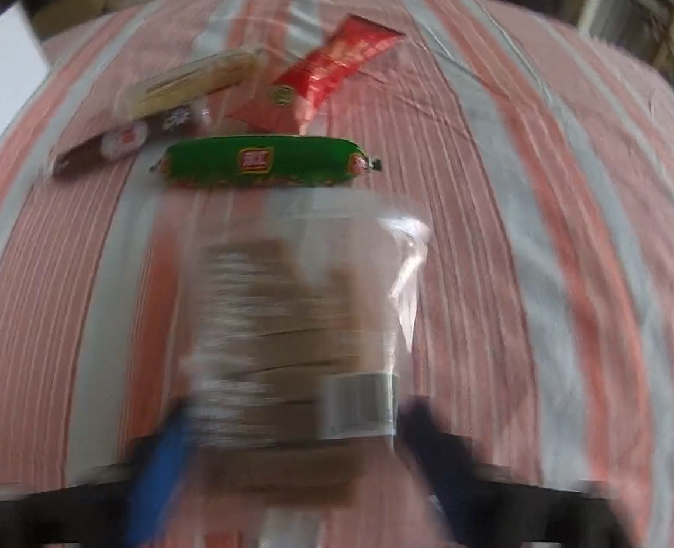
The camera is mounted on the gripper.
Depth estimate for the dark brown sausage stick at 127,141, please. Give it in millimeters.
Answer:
Around 155 mm.
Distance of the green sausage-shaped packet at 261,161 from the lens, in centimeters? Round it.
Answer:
About 14 cm from the camera.
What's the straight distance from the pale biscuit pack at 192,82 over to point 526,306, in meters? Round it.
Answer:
approx 0.21 m
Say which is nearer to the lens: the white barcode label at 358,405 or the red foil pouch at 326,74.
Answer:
The closer one is the white barcode label.
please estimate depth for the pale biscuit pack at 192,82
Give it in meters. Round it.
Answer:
About 0.18 m.
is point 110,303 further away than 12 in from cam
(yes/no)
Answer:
No.
